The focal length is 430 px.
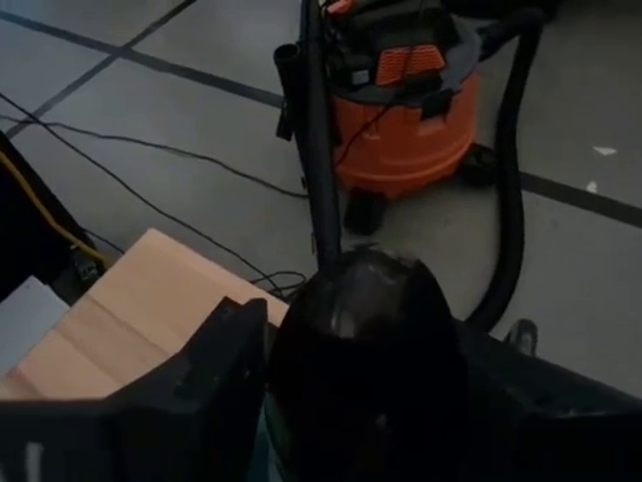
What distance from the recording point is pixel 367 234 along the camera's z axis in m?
1.335

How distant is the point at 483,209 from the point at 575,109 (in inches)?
22.34

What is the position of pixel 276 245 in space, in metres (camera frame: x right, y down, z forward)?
(-0.147, 0.015, 1.393)

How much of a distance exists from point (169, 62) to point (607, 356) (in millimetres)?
2150

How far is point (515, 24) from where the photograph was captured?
53.22 inches

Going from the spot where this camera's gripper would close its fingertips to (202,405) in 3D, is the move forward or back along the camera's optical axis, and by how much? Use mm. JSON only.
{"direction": "back", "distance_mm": 52}

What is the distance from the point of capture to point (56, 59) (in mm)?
2295

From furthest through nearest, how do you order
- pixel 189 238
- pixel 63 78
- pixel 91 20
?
pixel 91 20 > pixel 63 78 > pixel 189 238

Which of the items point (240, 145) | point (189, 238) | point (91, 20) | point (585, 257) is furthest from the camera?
point (91, 20)

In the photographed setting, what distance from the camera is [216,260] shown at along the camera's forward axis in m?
1.393

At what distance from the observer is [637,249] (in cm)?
121.1

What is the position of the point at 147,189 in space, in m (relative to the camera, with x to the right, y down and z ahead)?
(-0.661, -0.196, 1.617)

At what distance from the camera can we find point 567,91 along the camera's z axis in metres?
1.603

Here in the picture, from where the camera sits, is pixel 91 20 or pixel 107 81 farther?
pixel 91 20

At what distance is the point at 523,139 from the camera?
1.494m

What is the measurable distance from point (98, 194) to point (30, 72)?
46.50 inches

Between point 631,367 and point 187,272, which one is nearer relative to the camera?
point 187,272

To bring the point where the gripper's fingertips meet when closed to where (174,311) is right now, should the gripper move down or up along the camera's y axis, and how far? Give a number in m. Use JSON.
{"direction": "down", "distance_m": 0.029}

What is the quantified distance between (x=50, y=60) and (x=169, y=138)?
114.4 cm

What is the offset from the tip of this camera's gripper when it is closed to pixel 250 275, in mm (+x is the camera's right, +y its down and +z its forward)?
(-225, 86, 1232)

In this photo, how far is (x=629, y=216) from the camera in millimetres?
1275

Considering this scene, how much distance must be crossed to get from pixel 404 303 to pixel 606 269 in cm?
133.2

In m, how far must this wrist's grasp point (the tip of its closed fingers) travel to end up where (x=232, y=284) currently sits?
0.206

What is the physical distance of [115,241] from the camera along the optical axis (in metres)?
1.488

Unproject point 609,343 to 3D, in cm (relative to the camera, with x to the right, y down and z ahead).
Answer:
(69.9, 24.9, 107.6)

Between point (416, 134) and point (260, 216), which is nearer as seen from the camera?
point (416, 134)

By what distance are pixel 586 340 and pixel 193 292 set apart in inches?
43.25
